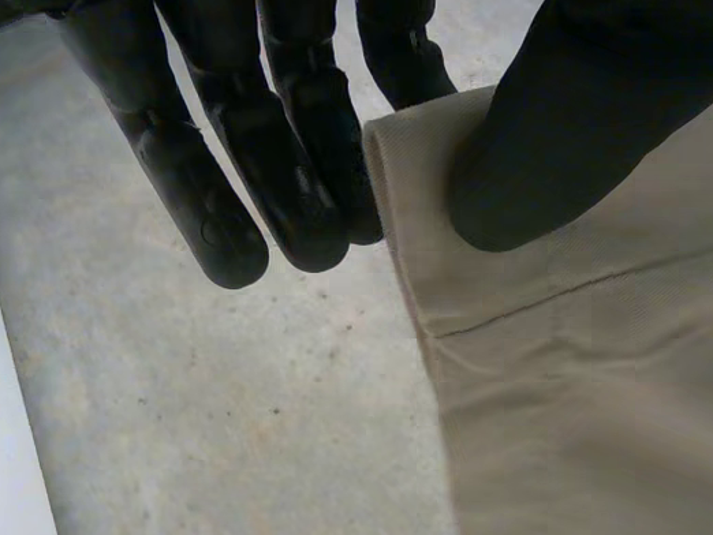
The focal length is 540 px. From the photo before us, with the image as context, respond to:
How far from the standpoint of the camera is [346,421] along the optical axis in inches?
26.28

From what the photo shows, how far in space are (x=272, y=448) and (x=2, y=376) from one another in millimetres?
392

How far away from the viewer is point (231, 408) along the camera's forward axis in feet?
2.291

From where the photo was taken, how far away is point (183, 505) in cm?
65.0

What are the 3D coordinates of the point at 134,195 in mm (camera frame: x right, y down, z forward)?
(-365, -118, 894)

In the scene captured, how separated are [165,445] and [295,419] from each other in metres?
0.171

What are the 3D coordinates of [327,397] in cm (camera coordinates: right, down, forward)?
(-3.7, 16.7, 68.5)

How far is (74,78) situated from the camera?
1055 millimetres

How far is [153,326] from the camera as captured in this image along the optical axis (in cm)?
77.2

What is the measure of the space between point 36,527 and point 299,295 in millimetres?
423

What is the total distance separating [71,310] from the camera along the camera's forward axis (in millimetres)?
804

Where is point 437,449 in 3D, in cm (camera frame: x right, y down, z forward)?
(9.8, 22.0, 63.8)

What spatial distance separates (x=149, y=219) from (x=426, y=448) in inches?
21.95

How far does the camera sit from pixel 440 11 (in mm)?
1011

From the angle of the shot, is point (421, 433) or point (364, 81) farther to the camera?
point (364, 81)

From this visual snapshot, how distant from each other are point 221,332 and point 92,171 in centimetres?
40.9

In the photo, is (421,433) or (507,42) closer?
(421,433)

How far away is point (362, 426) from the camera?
662 mm

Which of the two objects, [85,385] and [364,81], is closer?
[85,385]

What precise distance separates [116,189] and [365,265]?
0.452m

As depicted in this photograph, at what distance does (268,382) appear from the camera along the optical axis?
0.707 metres
